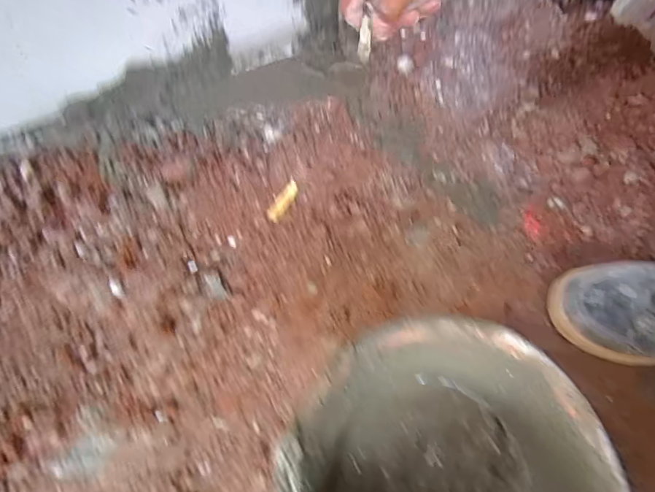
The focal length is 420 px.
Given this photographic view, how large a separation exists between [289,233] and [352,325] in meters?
0.145

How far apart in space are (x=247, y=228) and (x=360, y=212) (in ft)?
0.491

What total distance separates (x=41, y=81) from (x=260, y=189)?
275 millimetres

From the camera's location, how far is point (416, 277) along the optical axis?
52.4cm

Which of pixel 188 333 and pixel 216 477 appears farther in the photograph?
pixel 188 333

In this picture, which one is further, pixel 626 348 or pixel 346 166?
pixel 346 166

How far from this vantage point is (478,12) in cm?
62.7

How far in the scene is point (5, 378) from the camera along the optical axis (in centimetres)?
47.5

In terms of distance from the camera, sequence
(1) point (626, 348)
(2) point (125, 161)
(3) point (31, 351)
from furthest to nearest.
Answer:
(2) point (125, 161) > (3) point (31, 351) > (1) point (626, 348)

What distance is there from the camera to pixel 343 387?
351mm

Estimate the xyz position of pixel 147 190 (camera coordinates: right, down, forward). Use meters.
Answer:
(-0.239, -0.073, 0.564)

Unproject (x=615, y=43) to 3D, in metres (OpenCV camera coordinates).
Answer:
(0.410, -0.288, 0.604)

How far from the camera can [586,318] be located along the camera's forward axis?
0.441 meters

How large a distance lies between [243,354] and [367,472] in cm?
19.6

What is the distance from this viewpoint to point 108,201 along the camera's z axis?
55.6 centimetres

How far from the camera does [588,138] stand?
0.574 m

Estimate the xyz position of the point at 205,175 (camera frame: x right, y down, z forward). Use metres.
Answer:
(-0.162, -0.094, 0.564)

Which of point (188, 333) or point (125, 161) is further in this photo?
point (125, 161)

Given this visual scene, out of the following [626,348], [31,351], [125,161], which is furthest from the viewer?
[125,161]

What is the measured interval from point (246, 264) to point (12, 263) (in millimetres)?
287

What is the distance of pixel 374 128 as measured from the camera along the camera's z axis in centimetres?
58.3

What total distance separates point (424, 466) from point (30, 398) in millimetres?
426

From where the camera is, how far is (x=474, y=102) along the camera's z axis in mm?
607
